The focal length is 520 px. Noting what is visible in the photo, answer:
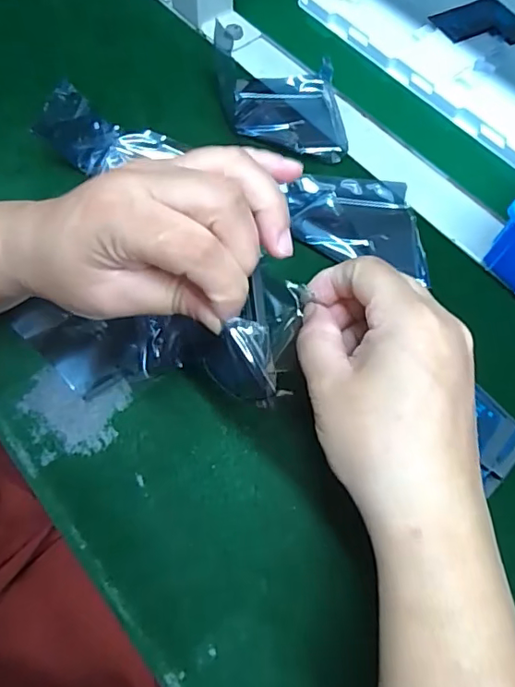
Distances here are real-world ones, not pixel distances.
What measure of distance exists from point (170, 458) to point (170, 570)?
2.06 inches

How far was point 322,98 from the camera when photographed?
39.9 cm

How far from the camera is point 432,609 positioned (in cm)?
18.3

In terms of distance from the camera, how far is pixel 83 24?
412 millimetres

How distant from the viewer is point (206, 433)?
0.305 m

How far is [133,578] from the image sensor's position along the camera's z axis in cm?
27.7

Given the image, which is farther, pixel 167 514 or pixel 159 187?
pixel 167 514

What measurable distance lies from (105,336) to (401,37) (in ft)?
1.210

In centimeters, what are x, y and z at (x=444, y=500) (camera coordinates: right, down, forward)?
(6.4, 5.0, 18.9)

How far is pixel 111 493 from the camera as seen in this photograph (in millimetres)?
291

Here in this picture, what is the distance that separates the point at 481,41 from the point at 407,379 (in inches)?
15.56

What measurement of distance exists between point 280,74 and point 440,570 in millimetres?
380

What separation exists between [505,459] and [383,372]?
0.135 meters

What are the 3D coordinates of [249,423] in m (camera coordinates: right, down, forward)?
(-0.004, 0.040, 0.306)

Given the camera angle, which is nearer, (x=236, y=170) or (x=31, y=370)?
(x=236, y=170)

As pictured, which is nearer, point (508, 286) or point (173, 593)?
point (173, 593)

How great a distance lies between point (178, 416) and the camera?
30.7 centimetres

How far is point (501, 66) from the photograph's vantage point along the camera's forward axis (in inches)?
16.96

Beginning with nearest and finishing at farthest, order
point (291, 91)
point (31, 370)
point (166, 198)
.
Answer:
point (166, 198) → point (31, 370) → point (291, 91)

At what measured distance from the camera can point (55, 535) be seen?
0.341 m

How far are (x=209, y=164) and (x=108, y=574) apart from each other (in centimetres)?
20.3

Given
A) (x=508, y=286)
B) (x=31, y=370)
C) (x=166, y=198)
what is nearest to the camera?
(x=166, y=198)

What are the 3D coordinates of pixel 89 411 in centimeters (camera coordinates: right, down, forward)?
(-9.3, 3.3, 30.4)
